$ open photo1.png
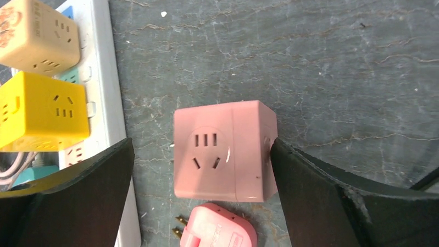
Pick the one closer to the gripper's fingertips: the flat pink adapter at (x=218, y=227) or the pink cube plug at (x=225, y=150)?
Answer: The pink cube plug
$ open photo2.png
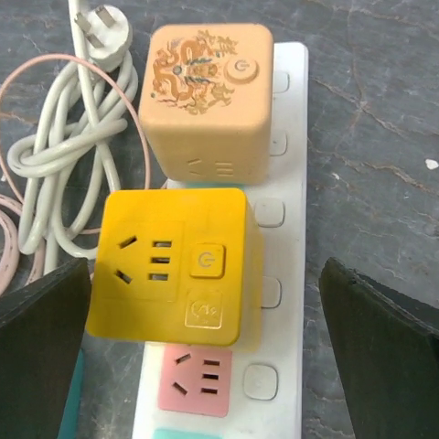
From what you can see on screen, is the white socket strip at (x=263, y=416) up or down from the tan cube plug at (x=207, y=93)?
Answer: Down
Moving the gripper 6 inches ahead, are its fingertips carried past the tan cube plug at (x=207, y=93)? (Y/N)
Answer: Y
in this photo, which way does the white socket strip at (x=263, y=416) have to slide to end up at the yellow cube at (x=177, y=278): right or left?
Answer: Left
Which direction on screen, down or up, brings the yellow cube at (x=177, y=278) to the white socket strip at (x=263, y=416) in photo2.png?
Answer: Down
